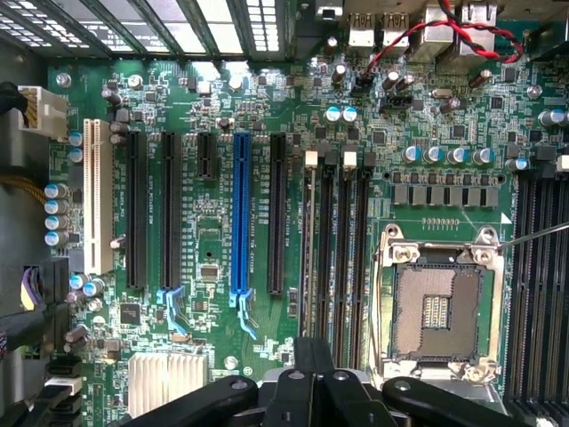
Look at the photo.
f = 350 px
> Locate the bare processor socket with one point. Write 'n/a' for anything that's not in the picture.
(436, 307)
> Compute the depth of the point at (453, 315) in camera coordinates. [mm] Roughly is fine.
207
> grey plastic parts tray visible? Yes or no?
No.
